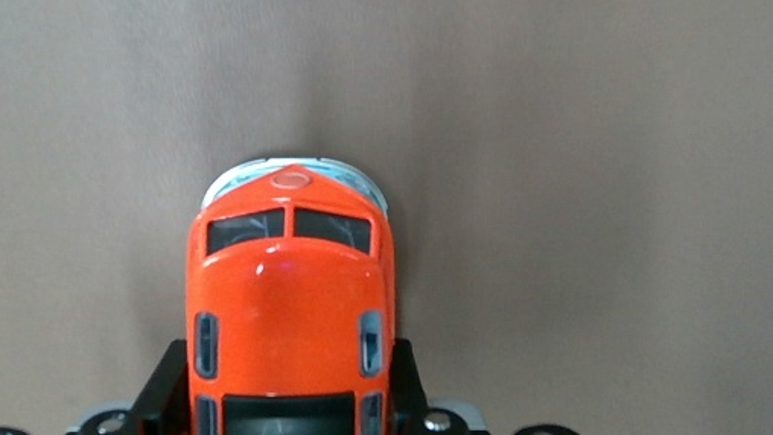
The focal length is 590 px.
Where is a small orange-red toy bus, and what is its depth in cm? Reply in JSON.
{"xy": [292, 254], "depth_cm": 11.6}
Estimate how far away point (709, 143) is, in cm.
16.8
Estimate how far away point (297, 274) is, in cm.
11.6
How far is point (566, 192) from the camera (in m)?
0.170
